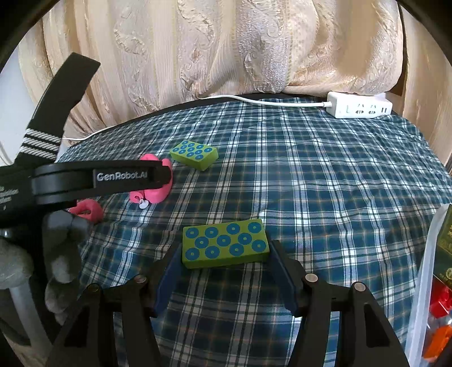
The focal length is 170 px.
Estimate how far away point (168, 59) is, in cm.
28.6
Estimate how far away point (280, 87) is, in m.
0.290
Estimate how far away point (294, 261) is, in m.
0.086
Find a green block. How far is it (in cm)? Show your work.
Location: (234, 242)
Edges: (222, 223), (226, 265)
Span in pixels = √((226 − 222)² + (265 − 223)²) = 42 px
True span ≈ 3.0 cm
Distance = focal length × true span ÷ span in pixels = 170 × 3.0 ÷ 42 = 12.1 cm
